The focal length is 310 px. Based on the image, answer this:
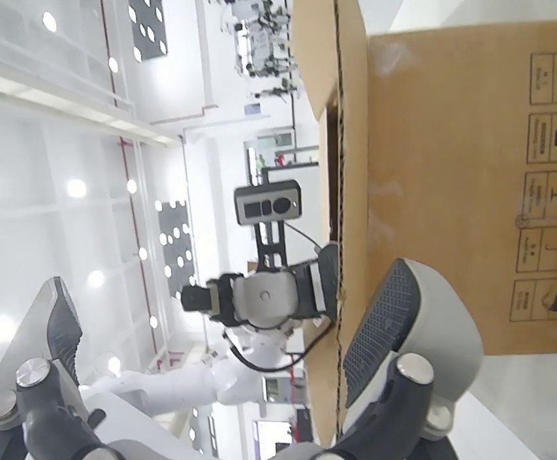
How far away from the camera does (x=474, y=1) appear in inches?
14.95

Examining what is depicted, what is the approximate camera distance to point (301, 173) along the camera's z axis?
112.4 centimetres

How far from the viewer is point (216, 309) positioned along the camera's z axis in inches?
10.84

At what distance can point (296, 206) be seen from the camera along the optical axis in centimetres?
33.0
